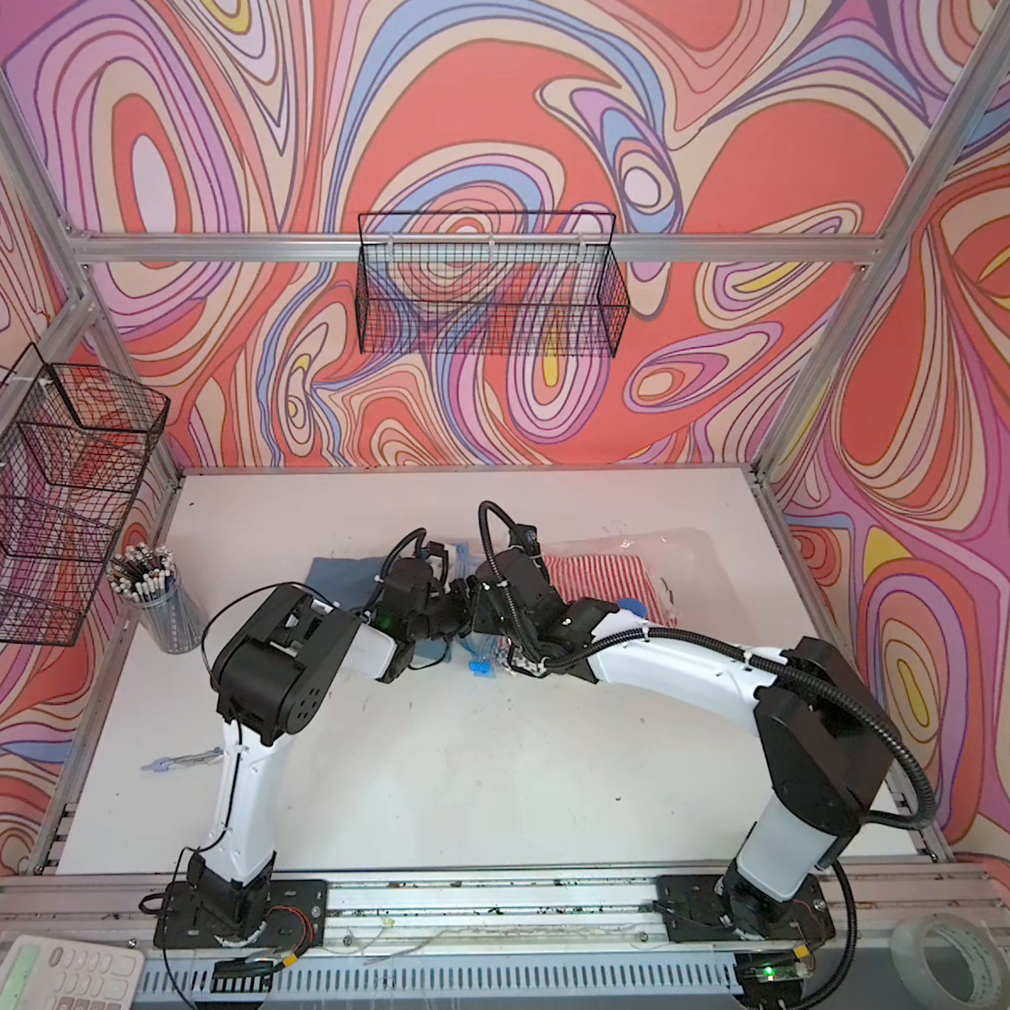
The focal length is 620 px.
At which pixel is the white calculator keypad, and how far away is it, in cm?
(35, 963), 69.1 cm
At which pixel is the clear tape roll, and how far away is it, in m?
(945, 961), 0.722 m
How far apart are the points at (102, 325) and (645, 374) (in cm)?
90.9
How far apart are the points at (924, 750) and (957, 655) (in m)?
0.16
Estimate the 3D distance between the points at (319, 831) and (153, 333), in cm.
82.8
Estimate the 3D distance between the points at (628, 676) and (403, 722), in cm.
42.4
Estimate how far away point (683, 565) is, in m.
1.07
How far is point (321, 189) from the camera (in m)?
0.87
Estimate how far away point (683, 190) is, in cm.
88.2
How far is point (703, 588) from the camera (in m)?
1.05
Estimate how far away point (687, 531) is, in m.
1.13
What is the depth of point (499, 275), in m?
0.98
